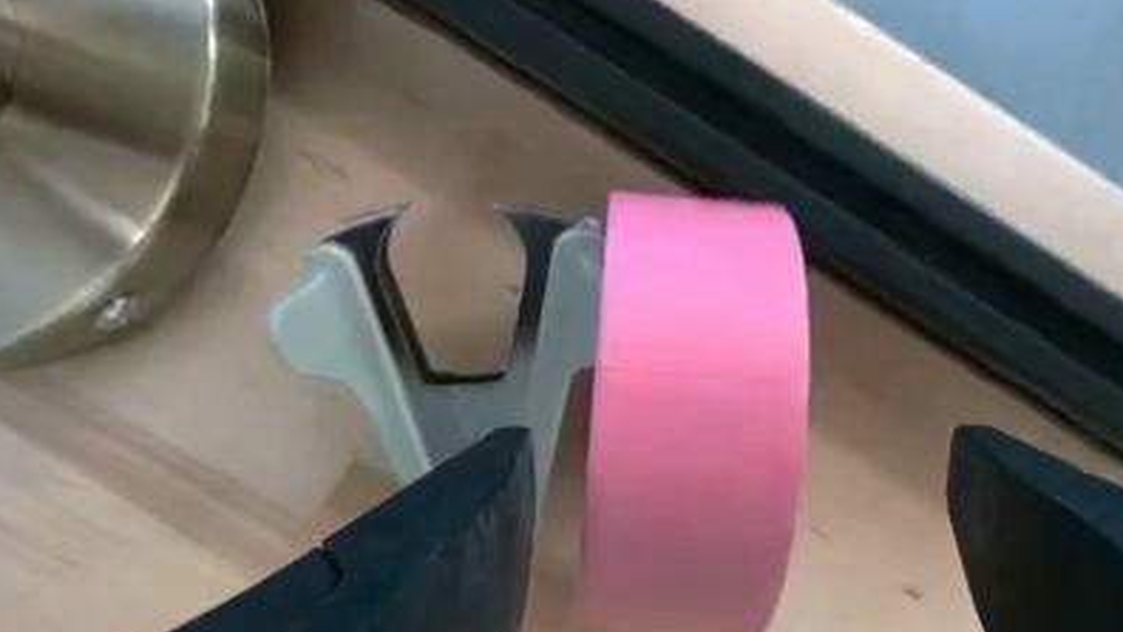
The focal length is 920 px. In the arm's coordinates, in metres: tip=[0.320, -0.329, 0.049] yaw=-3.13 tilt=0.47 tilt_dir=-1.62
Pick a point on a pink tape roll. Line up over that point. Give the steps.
Pink tape roll: pixel (690, 409)
Spot straight below the gripper: (760, 459)
Gap right in the image ≈ -0.008 m
Gap up in the image ≈ 0.006 m
Image right, in the arm's axes = (cos(yaw), sin(yaw)) = (cos(-3.13), sin(-3.13)) = (-1.000, -0.012)
Image up, in the arm's axes = (-sin(yaw), cos(yaw)) = (0.012, -1.000)
Move = gap right · image right + gap up · image up = -0.008 · (-1.000, -0.012) + 0.006 · (0.012, -1.000) = (0.008, -0.006) m
New position = tip + move = (0.320, -0.329) + (0.008, -0.006) = (0.328, -0.335) m
Distance to move = √(0.008² + (-0.006)²) = 0.010 m
Lined up already (within 0.02 m)? 0.010 < 0.02, so yes
